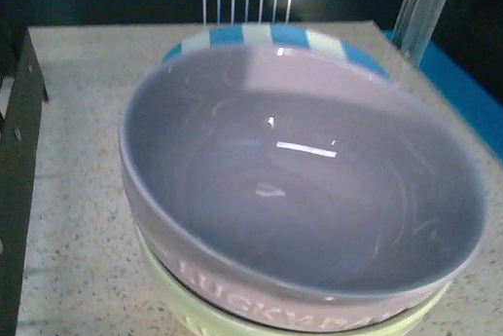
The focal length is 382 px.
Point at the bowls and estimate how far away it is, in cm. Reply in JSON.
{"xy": [295, 173], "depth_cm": 22.0}
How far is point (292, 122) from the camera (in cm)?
21.6
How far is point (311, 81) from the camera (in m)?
0.21
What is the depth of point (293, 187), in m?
0.22
